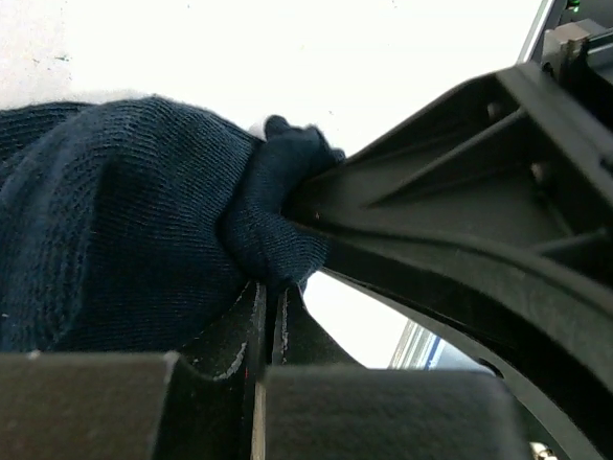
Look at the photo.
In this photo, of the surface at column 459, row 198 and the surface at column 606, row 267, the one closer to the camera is the surface at column 606, row 267.
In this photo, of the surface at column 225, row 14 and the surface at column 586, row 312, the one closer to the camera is the surface at column 586, row 312.
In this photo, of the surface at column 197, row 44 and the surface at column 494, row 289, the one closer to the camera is the surface at column 494, row 289.
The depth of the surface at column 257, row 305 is 112 mm.
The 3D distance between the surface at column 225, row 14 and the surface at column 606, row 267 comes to 114 mm.
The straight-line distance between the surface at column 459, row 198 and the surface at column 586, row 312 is 48 mm.
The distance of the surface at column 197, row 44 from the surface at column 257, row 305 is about 74 mm.
